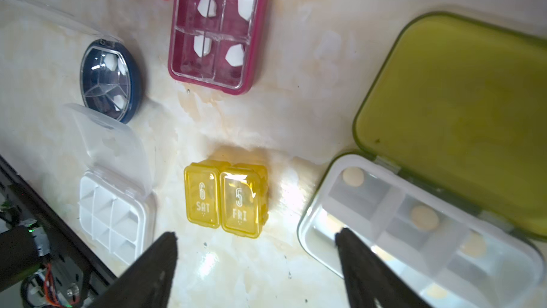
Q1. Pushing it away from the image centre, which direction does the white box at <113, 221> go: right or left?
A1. Left

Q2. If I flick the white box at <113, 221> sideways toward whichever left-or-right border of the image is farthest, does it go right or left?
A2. Right

